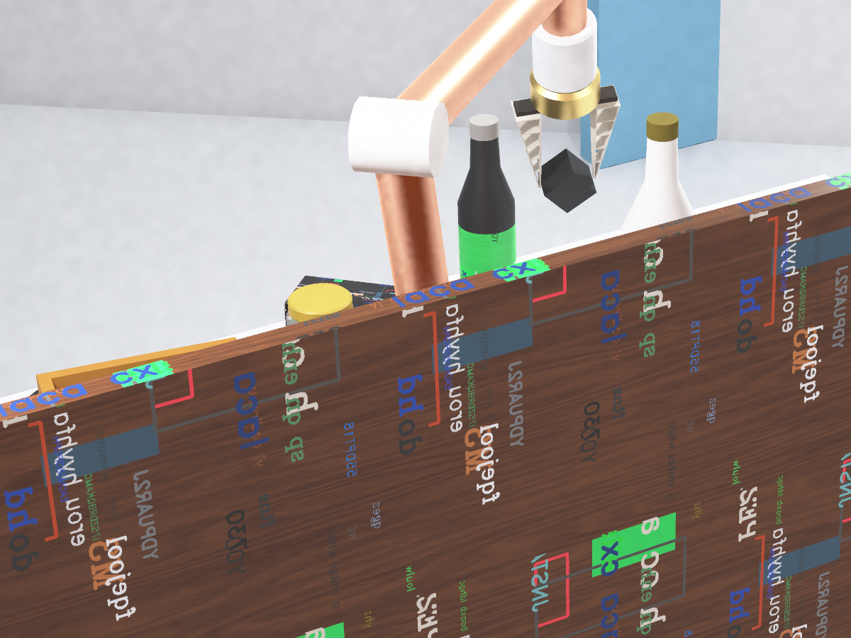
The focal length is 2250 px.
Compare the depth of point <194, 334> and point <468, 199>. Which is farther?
point <194, 334>
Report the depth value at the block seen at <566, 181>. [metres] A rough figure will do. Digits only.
2.3
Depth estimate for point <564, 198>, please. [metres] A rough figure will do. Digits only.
2.3
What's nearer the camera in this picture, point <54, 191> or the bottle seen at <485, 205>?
bottle seen at <485, 205>
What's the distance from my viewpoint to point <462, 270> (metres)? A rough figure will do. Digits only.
2.4
